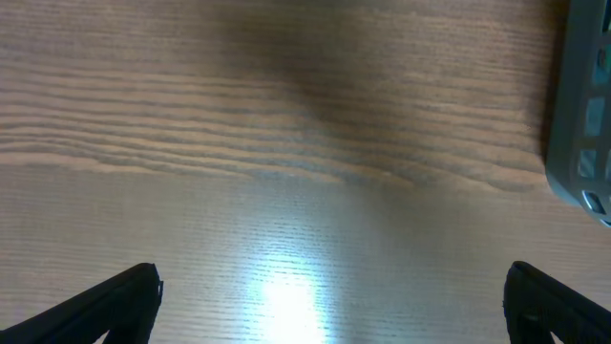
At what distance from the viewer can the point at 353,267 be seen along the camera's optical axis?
267 millimetres

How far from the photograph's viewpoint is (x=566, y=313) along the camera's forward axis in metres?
0.07

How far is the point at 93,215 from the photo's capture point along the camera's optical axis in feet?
0.84

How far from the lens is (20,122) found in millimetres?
250

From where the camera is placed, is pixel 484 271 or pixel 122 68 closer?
pixel 122 68

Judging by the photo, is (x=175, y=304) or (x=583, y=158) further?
(x=175, y=304)

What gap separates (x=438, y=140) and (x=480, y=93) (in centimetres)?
5.4

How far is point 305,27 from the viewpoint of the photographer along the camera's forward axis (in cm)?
25.3

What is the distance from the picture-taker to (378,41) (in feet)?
0.84

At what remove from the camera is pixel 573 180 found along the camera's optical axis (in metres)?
0.24

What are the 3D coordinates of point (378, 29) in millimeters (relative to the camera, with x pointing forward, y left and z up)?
(255, -58, 119)

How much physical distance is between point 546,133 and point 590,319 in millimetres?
261

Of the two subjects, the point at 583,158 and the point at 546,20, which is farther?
the point at 546,20

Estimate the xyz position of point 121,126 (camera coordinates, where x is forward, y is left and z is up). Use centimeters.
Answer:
(25.3, 15.3, 3.8)

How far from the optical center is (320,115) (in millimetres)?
258

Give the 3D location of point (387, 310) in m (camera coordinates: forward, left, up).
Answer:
(0.271, -0.069, -0.120)

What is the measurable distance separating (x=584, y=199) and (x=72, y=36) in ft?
1.38

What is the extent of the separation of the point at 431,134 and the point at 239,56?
0.566ft

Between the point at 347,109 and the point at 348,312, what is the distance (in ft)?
0.58

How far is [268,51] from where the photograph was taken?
253 mm

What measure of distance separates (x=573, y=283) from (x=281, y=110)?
11.85 inches
